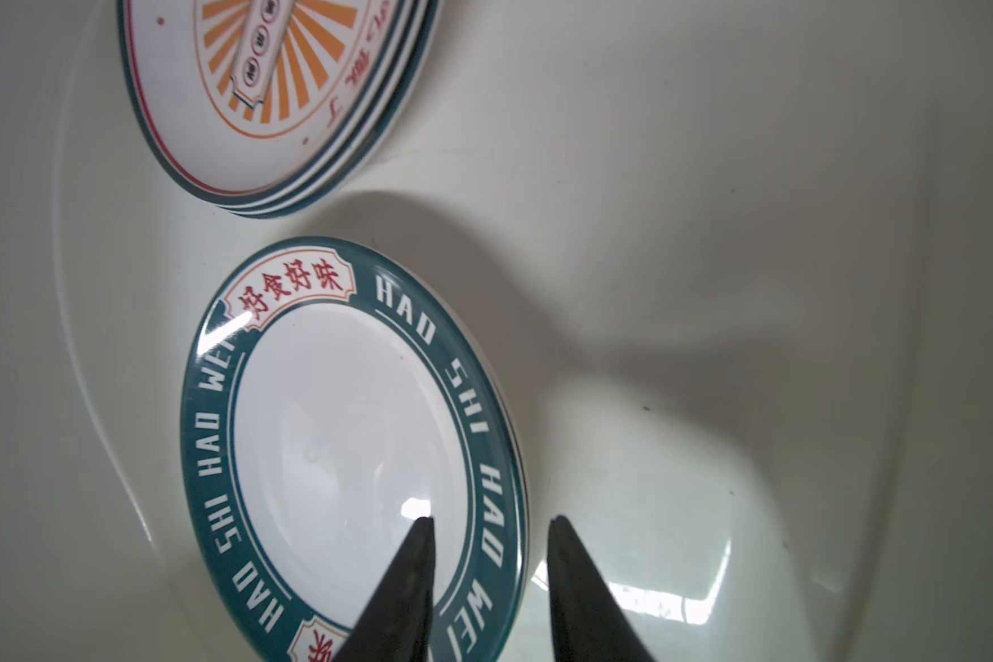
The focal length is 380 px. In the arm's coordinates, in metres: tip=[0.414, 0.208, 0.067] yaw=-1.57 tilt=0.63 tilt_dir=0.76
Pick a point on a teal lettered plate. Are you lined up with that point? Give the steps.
Teal lettered plate: at (348, 426)
Going straight down, the gripper lands at: (521, 492)
Offset right in the picture ≈ -0.080 m
Offset up in the picture ≈ 0.008 m
Picture right, in the arm's axes = (cos(yaw), sin(yaw)) = (cos(-1.57), sin(-1.57)) = (0.001, -1.000)
Picture up, in the arm's axes = (-sin(yaw), cos(yaw)) = (1.000, 0.001)
Move = offset right * picture right + offset up * picture up = -0.080 * (0.001, -1.000) + 0.008 * (1.000, 0.001) = (0.008, 0.080) m
New position = tip + move = (0.414, 0.208) + (0.008, 0.080) = (0.422, 0.288) m
Distance to move = sqrt(0.008^2 + 0.080^2) = 0.080 m
Lined up (within 0.02 m)? 0.080 >= 0.02, so no
